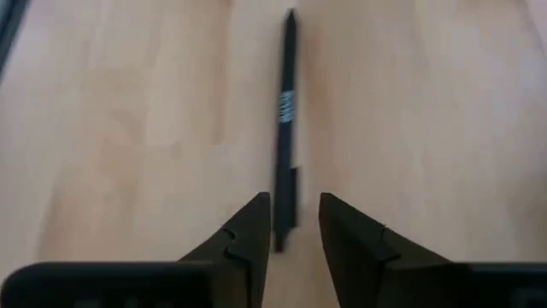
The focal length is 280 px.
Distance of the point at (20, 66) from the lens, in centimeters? Around 17.9 cm.
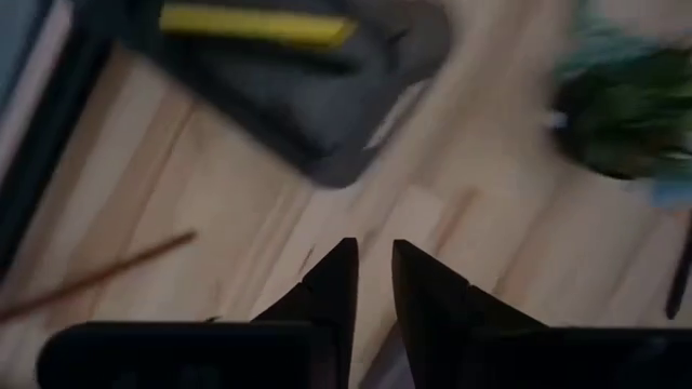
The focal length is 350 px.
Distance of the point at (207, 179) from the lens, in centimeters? Around 28.0 cm.
